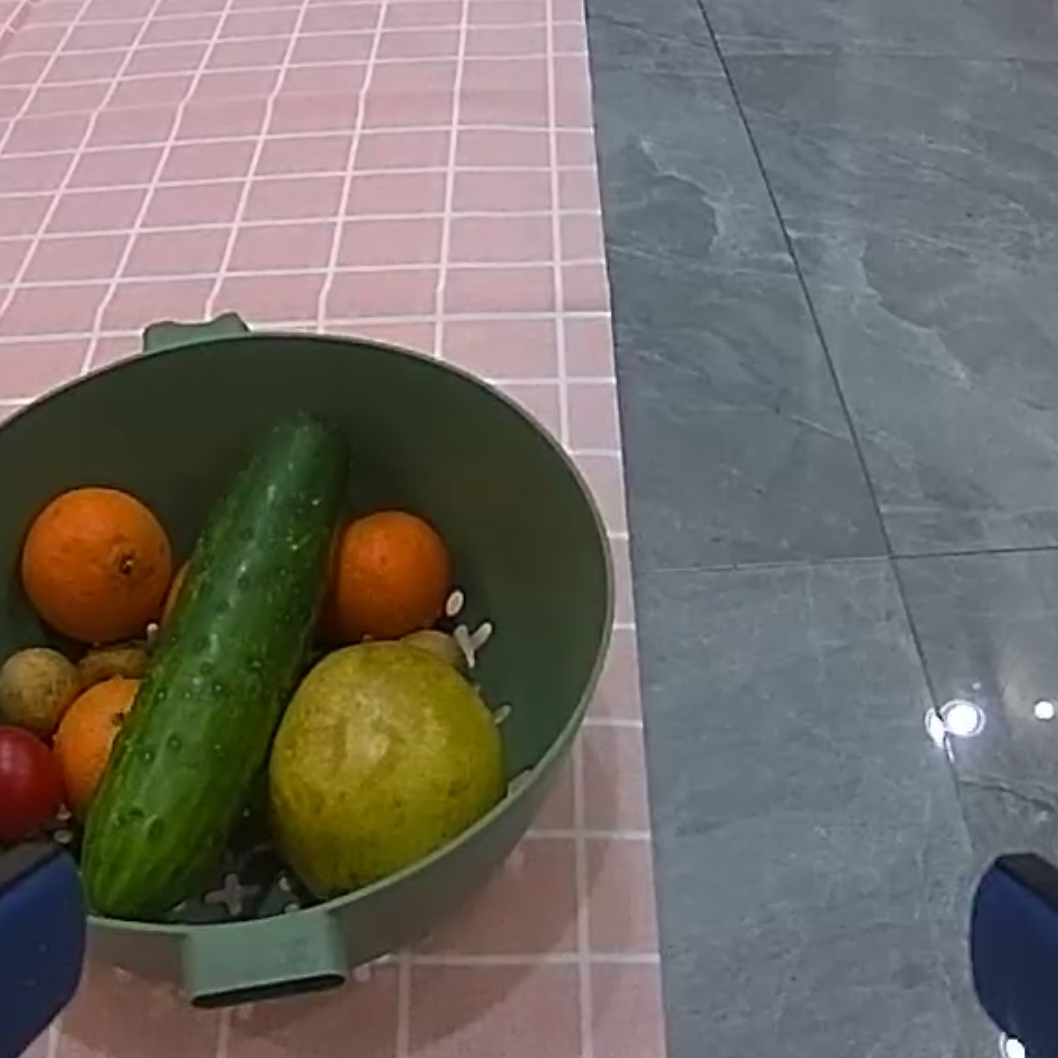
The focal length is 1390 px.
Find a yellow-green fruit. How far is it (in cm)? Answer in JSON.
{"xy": [383, 761], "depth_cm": 32.2}
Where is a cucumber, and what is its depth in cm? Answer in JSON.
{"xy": [229, 661], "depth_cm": 33.6}
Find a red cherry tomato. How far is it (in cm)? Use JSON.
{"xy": [2, 770], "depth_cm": 34.2}
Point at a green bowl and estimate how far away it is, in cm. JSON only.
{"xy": [167, 420], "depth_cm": 40.1}
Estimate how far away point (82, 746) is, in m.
0.35
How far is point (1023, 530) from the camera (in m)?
1.00
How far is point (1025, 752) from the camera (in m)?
0.87
